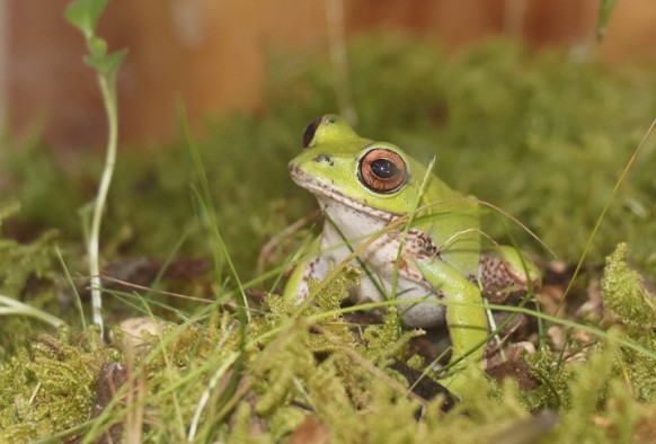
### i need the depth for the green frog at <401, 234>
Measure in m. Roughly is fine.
0.21 m

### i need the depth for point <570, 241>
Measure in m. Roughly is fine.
0.27 m

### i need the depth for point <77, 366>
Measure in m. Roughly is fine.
0.19 m

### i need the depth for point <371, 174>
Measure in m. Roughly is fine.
0.21 m

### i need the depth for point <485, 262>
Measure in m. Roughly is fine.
0.22 m

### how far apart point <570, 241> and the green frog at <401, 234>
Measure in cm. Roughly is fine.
7 cm

